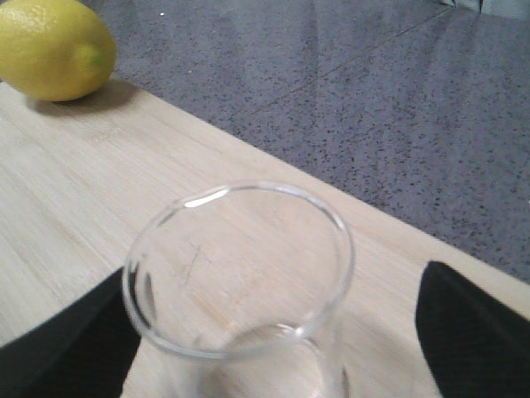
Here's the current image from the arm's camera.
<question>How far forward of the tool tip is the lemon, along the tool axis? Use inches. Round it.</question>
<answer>6</answer>
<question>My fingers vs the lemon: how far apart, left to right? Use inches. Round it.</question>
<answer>5 to the left</answer>
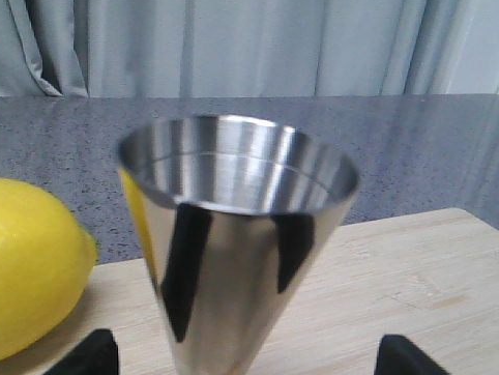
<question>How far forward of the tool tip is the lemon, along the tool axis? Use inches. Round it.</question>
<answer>2</answer>
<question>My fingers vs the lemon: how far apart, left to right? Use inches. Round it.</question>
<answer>3 to the left</answer>
